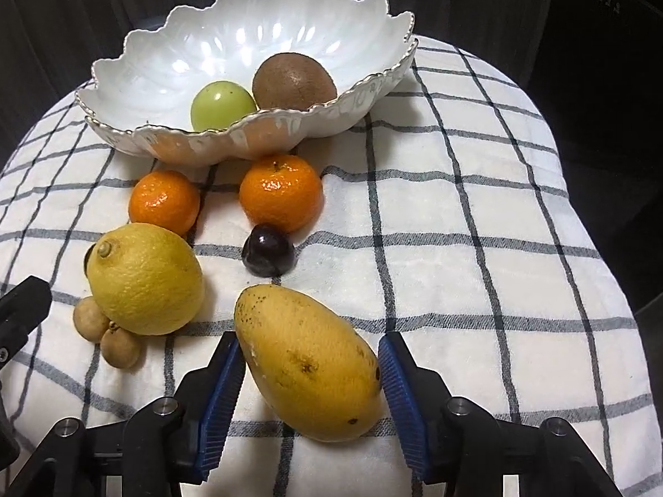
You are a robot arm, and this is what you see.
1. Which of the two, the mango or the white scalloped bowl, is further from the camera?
the white scalloped bowl
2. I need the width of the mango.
35 mm
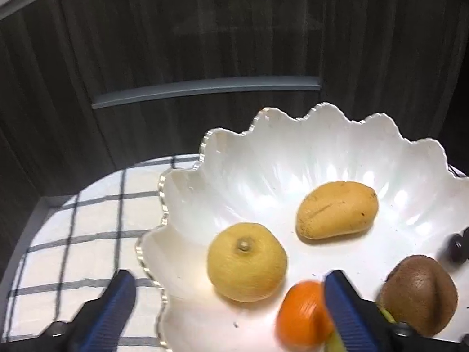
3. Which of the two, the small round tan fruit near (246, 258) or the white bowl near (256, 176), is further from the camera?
the white bowl
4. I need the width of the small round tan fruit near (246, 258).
50 mm
